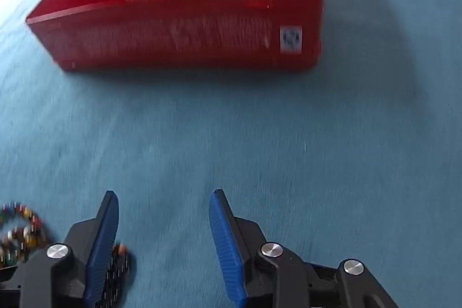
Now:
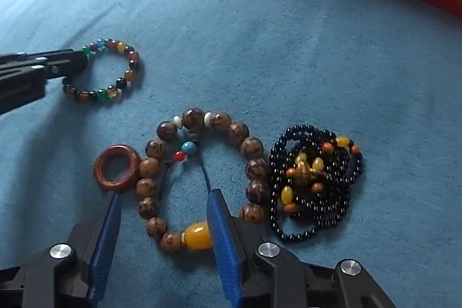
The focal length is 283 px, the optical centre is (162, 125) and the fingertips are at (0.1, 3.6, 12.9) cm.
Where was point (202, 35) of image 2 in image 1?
[27, 162]
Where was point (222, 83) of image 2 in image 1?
[37, 204]
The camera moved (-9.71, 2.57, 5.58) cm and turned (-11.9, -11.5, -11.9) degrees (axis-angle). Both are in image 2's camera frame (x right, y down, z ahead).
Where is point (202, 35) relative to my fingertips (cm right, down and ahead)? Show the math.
In image 1: (27, 162)
Lens distortion: too large to triangulate
Estimated depth ≈ 18.6 cm
Right of the camera ≈ 2.7 cm
Down from the camera ≈ -6.2 cm
From the fingertips = (right, down, depth) − fingertips = (2.7, -6.2, 18.6) − (0.1, 3.6, 12.9) = (2.6, -9.8, 5.7) cm
If I closed now, would that point be between the fingertips? no
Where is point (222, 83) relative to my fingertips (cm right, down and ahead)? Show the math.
In image 1: (37, 204)
Lens distortion: too large to triangulate
Estimated depth ≈ 16.4 cm
Right of the camera = (x − centre x) × depth ÷ focal length = (222 − 162) × 16.4 ÷ 283 = 3.5 cm
Down from the camera = (y − centre y) × depth ÷ focal length = (83 − 125) × 16.4 ÷ 283 = -2.4 cm
From the fingertips = (right, down, depth) − fingertips = (3.5, -2.4, 16.4) − (0.1, 3.6, 12.9) = (3.4, -6.0, 3.5) cm
If I closed now, would that point be between the fingertips? no
